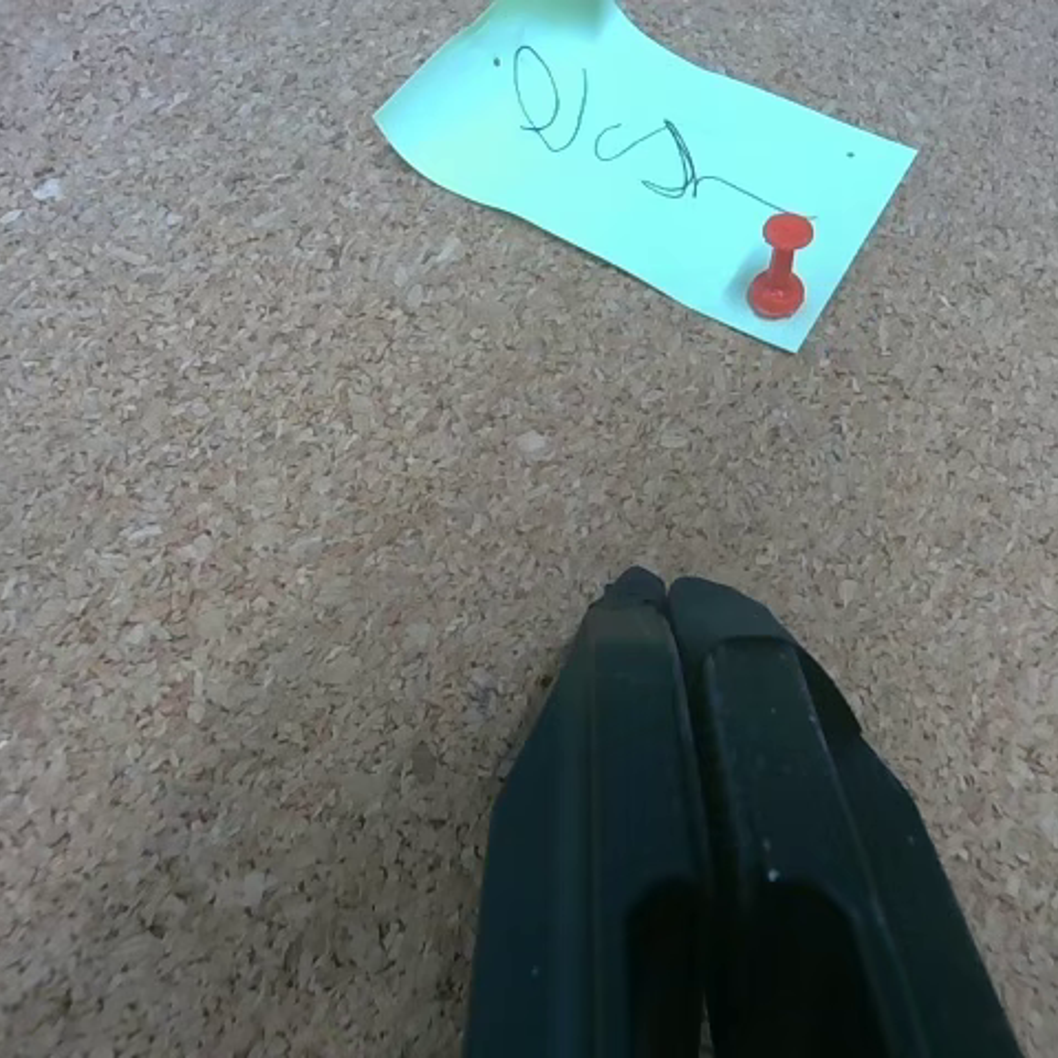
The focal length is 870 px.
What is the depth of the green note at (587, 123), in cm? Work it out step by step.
Real size ~ 7.9 cm
Edges: (439, 50), (855, 256)
Size in the image = sqrt((855 - 439)**2 + (256 - 50)**2) = 464 px
Depth = focal length * real size / size in the image = 870 * 7.9 / 464 = 14.8 cm
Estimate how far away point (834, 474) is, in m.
0.116
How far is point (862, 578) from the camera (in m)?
0.110
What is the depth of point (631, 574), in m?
0.107
